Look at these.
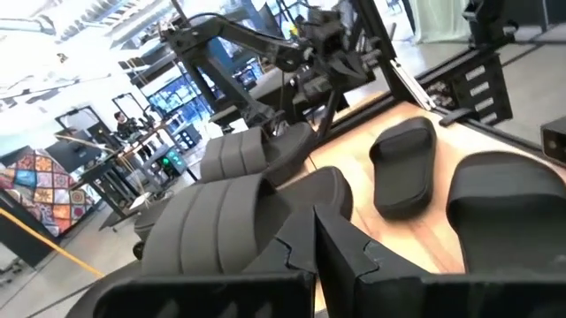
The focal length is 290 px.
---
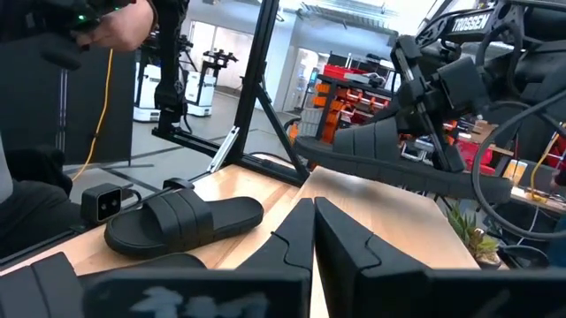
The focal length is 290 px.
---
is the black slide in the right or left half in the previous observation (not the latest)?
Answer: Right.
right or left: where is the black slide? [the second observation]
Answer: Left.
